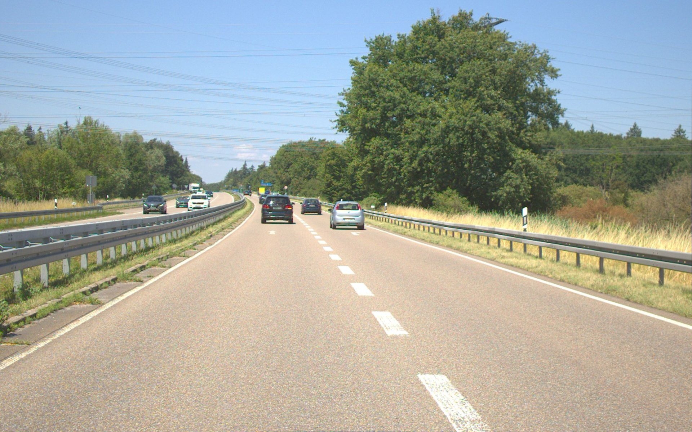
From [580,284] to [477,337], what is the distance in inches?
369

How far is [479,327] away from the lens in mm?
14888

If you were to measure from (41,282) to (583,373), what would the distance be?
11856mm

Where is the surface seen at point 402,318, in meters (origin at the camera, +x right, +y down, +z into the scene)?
(0.75, 1.37, 15.86)

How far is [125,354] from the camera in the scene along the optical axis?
39.9ft

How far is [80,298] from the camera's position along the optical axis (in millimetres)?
17525

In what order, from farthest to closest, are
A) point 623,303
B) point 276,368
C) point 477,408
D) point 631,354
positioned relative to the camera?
point 623,303 > point 631,354 > point 276,368 > point 477,408

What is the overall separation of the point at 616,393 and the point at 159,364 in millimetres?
4155

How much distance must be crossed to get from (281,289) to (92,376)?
10.3m

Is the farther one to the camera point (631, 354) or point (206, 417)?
point (631, 354)

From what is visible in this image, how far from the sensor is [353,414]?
876 centimetres

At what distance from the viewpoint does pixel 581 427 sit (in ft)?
27.5

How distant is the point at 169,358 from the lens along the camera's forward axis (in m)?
11.7

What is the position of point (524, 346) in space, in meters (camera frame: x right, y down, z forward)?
(1.89, 1.41, 12.91)

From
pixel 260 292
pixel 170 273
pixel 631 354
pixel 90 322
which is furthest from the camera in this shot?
pixel 170 273

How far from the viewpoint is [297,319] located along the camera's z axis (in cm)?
1573

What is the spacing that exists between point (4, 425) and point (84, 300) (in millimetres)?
9542

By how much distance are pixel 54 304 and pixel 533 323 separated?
6271 mm

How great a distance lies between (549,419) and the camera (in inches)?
339

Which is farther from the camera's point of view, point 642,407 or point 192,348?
point 192,348

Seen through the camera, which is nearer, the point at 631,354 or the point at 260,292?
the point at 631,354

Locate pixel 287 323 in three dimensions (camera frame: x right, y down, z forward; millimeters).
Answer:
(-683, 1366, 15122)

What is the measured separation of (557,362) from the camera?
11719 mm
